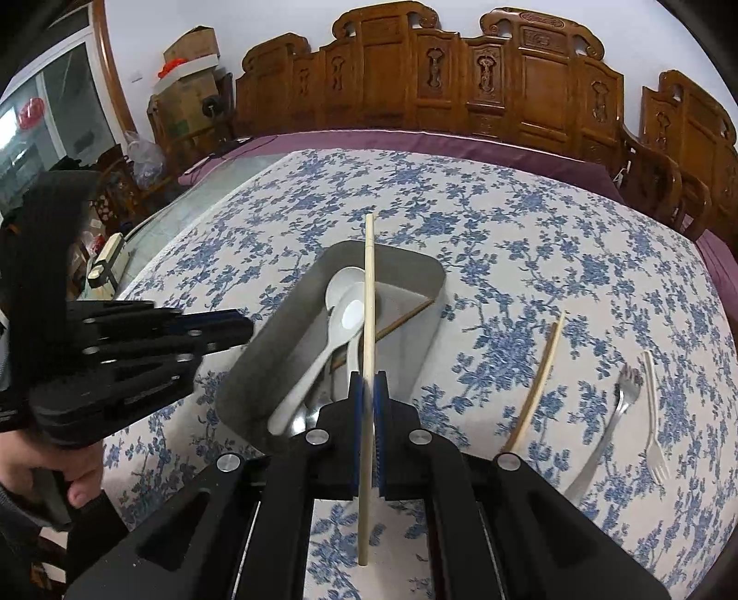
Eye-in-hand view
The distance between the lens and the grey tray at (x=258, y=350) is 0.22 m.
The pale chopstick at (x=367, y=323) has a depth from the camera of 0.14 m.
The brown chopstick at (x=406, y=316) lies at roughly 0.27 m from the camera.
